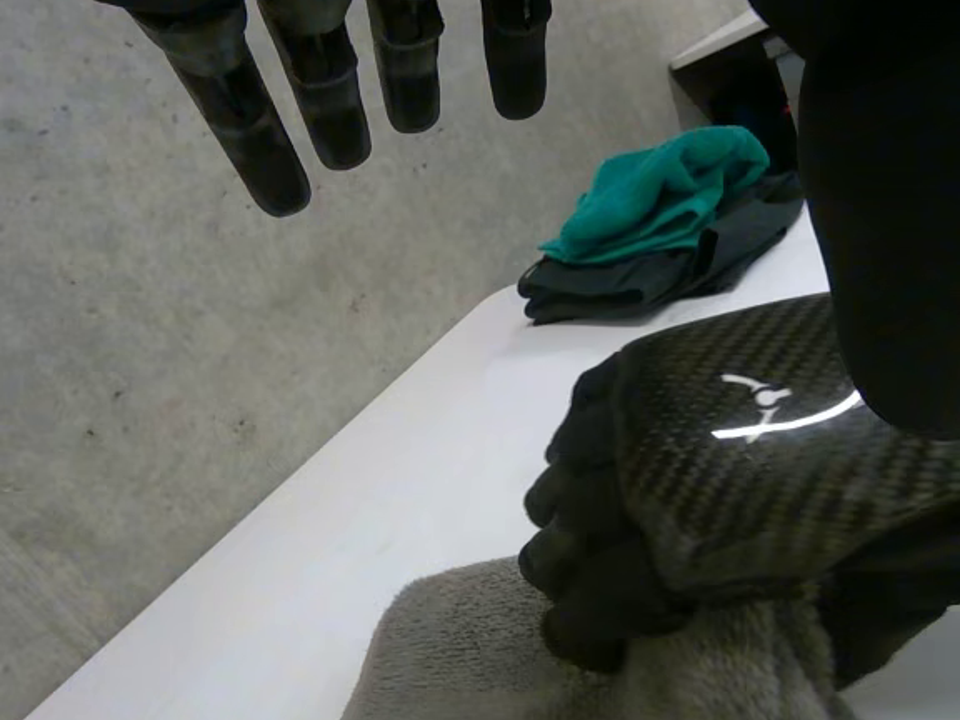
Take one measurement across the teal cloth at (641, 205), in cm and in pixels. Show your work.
True size ≈ 22.0 cm
Edges: (560, 234), (767, 163)
Size in the image = √((767 - 560)² + (234 - 163)²) = 219 px
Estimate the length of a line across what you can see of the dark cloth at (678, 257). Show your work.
True size ≈ 29.9 cm
Edges: (526, 314), (798, 214)
Size in the image = √((798 - 526)² + (314 - 214)²) = 290 px
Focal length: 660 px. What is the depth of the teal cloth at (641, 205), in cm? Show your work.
Depth = focal length × true size / size in the image = 660 × 22.0 / 219 = 66.3 cm
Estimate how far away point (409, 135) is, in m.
0.915
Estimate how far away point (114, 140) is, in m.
0.613
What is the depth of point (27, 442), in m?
0.528
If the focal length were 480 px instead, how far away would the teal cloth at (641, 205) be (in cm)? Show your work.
Depth = focal length × true size / size in the image = 480 × 22.0 / 219 = 48.2 cm
